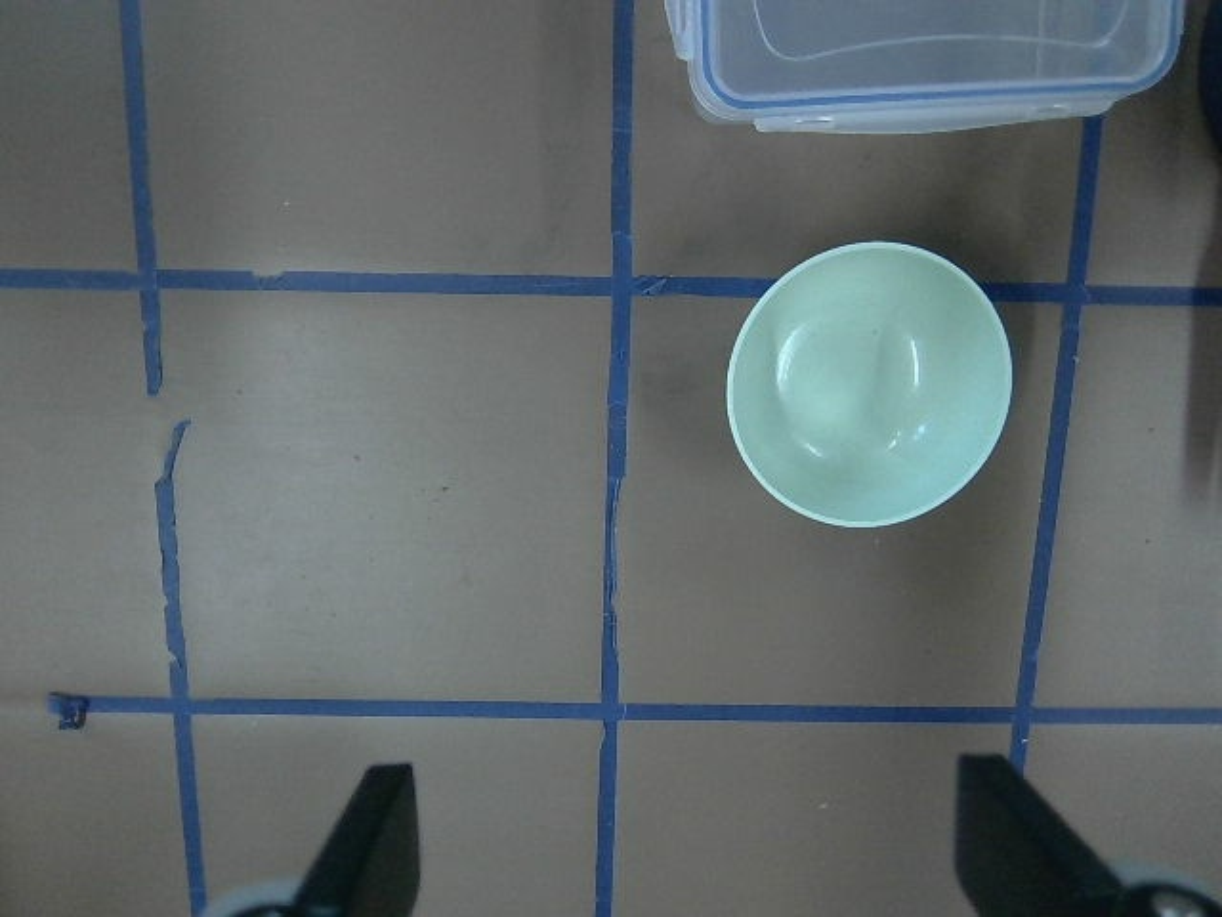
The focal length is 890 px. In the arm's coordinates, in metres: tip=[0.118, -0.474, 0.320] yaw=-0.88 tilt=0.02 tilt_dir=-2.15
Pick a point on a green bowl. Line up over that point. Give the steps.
Green bowl: at (867, 386)
Going straight down, the gripper lands at: (634, 484)
Error right in the image ≈ 0.125 m
Error up in the image ≈ 0.050 m
Image right, in the arm's axes = (cos(yaw), sin(yaw)) = (cos(-0.88), sin(-0.88)) = (0.637, -0.771)
Image up, in the arm's axes = (-sin(yaw), cos(yaw)) = (0.771, 0.637)
Move = error right · image right + error up · image up = 0.125 · (0.637, -0.771) + 0.050 · (0.771, 0.637) = (0.118, -0.065) m
Target = tip + move = (0.118, -0.474) + (0.118, -0.065) = (0.236, -0.539) m
Distance to move = √(0.118² + (-0.065)²) = 0.135 m
Already lined up (within 0.02 m)? 0.135 ≥ 0.02, so no
